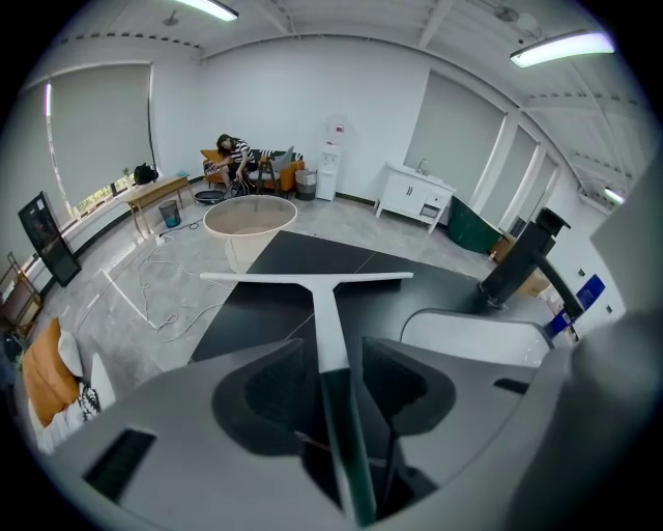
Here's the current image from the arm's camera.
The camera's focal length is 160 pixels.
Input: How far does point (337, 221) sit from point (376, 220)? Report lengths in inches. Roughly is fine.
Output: 25 in
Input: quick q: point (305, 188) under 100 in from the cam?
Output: yep
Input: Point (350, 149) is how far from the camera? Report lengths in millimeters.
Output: 2082 mm
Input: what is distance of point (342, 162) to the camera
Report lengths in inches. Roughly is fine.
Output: 88 in
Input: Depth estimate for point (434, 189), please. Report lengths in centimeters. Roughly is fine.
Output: 182 cm
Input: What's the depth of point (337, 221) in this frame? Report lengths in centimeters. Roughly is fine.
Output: 191 cm
